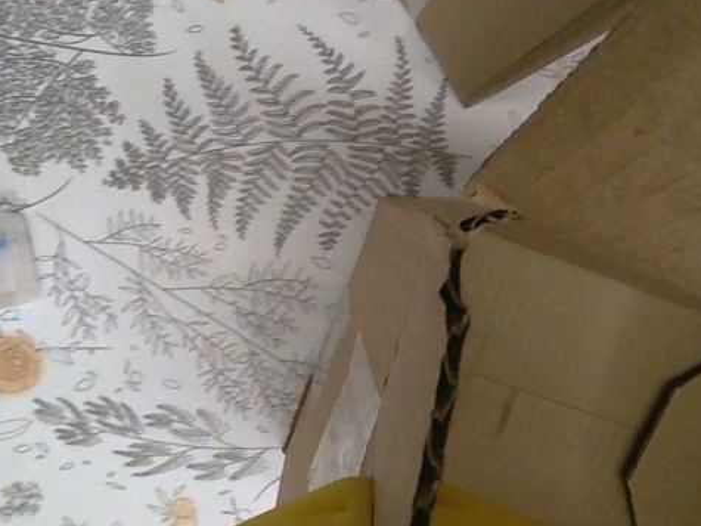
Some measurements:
> If I'm looking through this camera, how far away is the spot at x=106, y=183 in centimeters?
26.2
> How far does the camera sit from the spot at x=27, y=488 in centimeters?
27.0
> Report the depth value at the spot at x=211, y=87. Answer in centimeters.
26.2
> Please estimate how far the spot at x=260, y=520 lies from the spot at x=12, y=337. Answer in centimeters.
23.8
